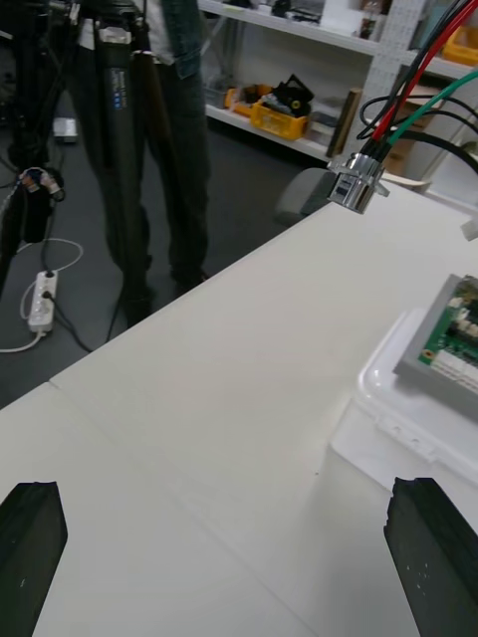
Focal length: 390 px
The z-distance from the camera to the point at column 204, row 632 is 0.263 m.
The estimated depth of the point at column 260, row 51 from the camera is 2.911 m.
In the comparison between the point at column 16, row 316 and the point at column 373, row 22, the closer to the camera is the point at column 16, row 316.
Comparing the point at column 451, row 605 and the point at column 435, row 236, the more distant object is the point at column 435, row 236.
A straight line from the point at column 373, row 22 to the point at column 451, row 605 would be 2.856 m long.
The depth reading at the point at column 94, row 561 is 0.284 m.
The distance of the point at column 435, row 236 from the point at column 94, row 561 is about 0.783 m.
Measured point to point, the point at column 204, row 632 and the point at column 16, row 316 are 1.461 m apart.
